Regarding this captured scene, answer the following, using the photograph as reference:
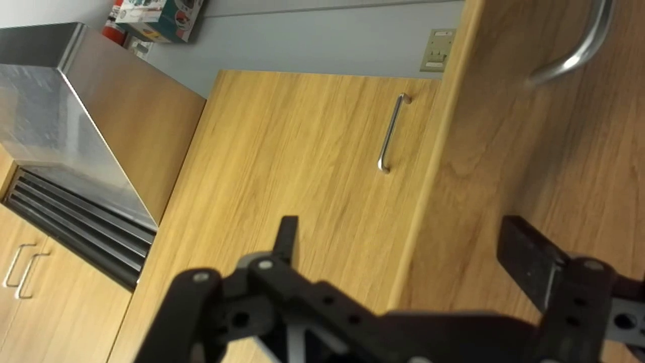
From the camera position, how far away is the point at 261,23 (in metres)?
1.250

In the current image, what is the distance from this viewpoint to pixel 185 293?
10.1 centimetres

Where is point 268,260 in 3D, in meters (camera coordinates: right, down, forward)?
(-0.017, 0.025, 0.116)

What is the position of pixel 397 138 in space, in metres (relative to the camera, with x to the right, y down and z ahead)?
(0.101, -0.060, 0.504)

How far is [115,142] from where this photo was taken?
0.606 metres

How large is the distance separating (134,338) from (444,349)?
72.4 centimetres

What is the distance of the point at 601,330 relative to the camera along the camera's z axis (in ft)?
0.268

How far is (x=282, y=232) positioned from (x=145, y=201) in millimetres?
614

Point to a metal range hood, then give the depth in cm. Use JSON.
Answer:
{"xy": [101, 101], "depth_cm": 57.7}

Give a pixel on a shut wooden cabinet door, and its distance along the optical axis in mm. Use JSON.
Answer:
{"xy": [312, 166], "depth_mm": 564}

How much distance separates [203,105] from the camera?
0.729 meters

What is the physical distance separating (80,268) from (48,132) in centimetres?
29.3

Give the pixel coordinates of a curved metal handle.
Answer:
(579,60)

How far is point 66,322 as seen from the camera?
77.3 centimetres

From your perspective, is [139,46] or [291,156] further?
[139,46]

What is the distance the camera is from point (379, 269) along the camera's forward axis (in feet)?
1.535

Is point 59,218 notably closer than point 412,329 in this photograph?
No

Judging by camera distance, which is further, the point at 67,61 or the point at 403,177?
the point at 67,61

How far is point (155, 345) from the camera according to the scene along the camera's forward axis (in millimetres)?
84

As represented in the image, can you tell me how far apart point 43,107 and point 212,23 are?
85.4 centimetres

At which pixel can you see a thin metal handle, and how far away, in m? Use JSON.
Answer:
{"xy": [389, 133], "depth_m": 0.487}
